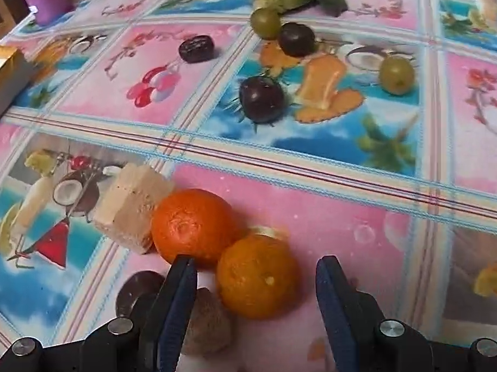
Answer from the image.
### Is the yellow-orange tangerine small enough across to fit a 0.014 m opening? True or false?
False

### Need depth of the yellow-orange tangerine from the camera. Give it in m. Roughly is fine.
0.11 m

